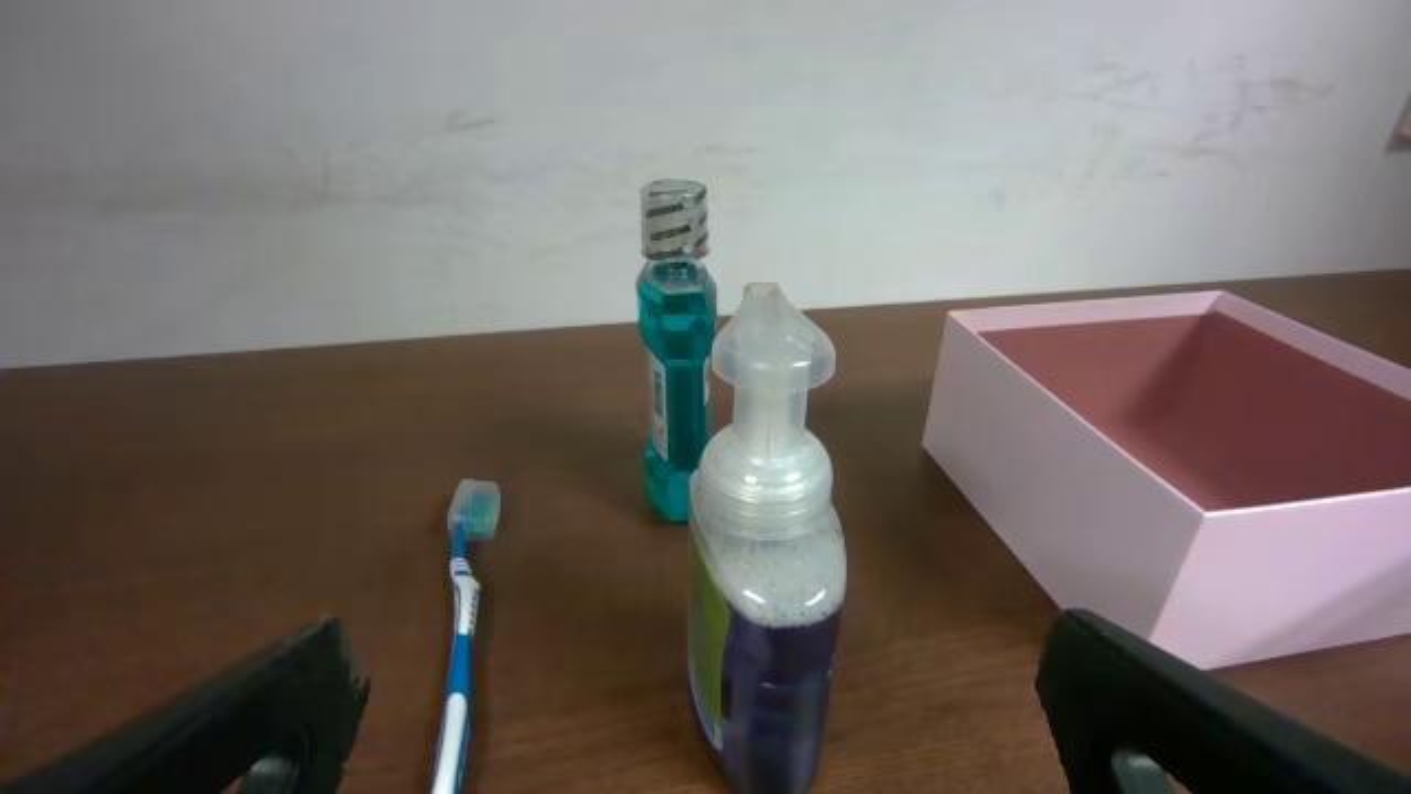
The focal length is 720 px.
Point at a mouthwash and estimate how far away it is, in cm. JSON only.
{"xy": [673, 283], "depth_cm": 33.7}
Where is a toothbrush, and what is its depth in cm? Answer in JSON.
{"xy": [472, 517], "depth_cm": 37.0}
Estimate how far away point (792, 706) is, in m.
0.226
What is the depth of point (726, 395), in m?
0.517
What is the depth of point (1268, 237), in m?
0.726
